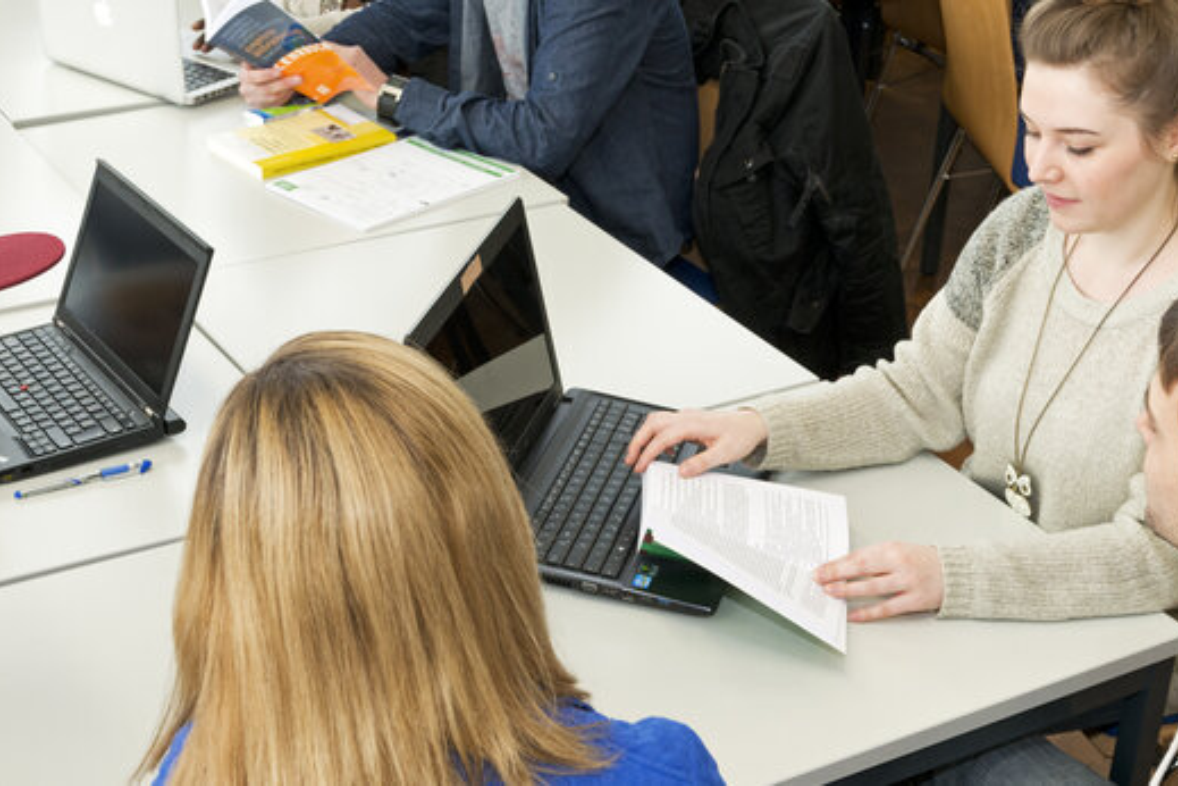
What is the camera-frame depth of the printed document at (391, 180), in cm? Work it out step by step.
Opposite edges: (266, 188), (517, 174)
Real span across the view ≈ 35.9 cm
Span in pixels = √((517 - 266)² + (188 - 174)²) = 251 px
Focal length ≈ 1820 px
Depth = focal length × real span / span in pixels = 1820 × 35.9 / 251 = 260.3 cm
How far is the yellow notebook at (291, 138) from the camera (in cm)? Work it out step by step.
Opposite edges: (209, 145), (397, 136)
Real span across the view ≈ 27.9 cm
Span in pixels = √((397 - 209)² + (145 - 136)²) = 188 px
Depth = focal length × real span / span in pixels = 1820 × 27.9 / 188 = 270.1 cm
